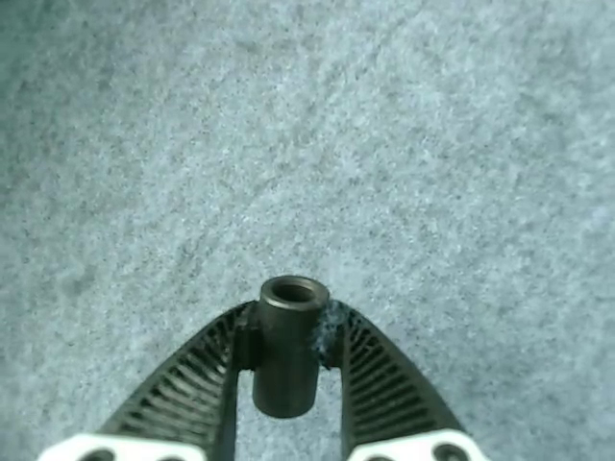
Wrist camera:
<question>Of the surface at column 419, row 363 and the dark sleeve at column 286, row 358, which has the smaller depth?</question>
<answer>The dark sleeve at column 286, row 358</answer>
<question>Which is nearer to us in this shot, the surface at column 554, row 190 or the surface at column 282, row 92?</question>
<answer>The surface at column 554, row 190</answer>
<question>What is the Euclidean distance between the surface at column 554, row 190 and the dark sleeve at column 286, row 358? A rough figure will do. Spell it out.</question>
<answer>Ten centimetres</answer>
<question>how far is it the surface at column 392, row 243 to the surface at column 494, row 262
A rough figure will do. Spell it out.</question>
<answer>Three centimetres</answer>
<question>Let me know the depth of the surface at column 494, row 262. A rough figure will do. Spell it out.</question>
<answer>Fifteen centimetres</answer>
